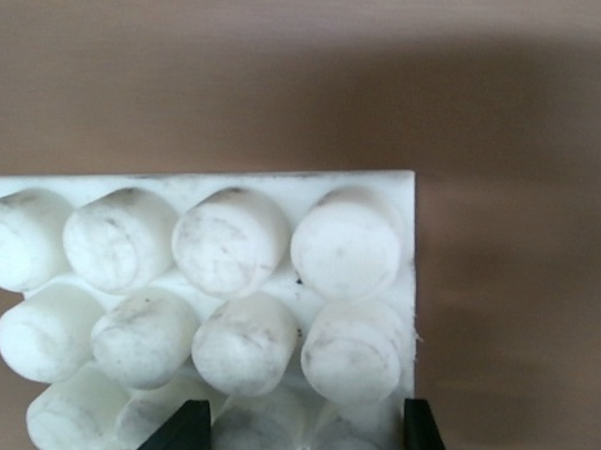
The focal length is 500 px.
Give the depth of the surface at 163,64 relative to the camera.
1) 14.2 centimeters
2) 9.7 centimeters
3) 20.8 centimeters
1) 14.2 centimeters
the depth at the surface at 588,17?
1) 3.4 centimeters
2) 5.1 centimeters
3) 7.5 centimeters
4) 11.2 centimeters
4) 11.2 centimeters
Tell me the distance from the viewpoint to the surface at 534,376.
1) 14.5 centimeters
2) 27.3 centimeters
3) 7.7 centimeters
1) 14.5 centimeters
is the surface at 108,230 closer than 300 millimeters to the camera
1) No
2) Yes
2) Yes
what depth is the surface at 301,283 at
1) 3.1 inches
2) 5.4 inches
2) 5.4 inches
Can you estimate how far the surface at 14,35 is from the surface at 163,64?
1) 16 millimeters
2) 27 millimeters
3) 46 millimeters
3) 46 millimeters
